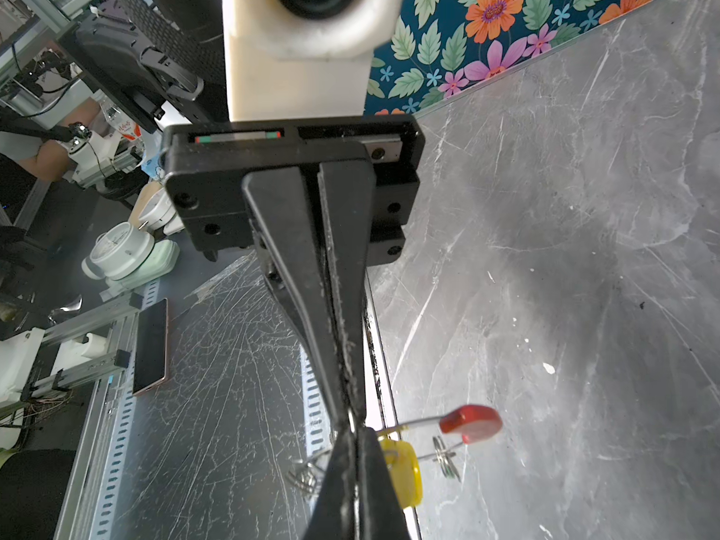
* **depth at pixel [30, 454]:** 0.673 m
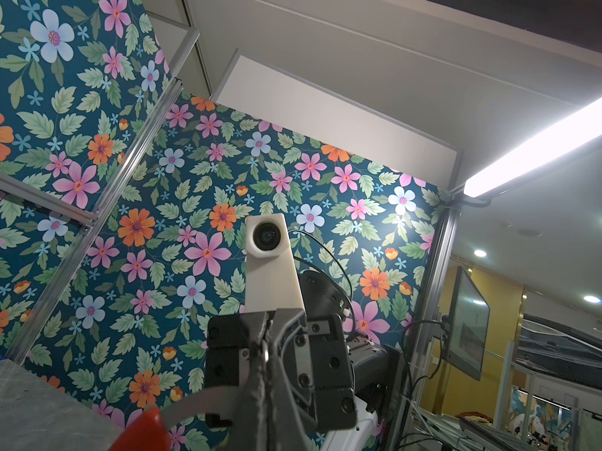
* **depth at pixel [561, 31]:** 1.252 m
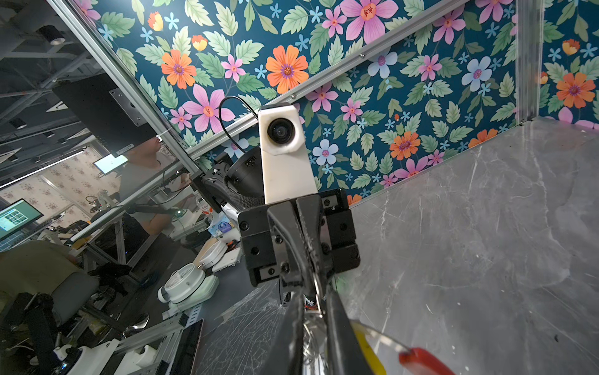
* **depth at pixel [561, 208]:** 0.417 m
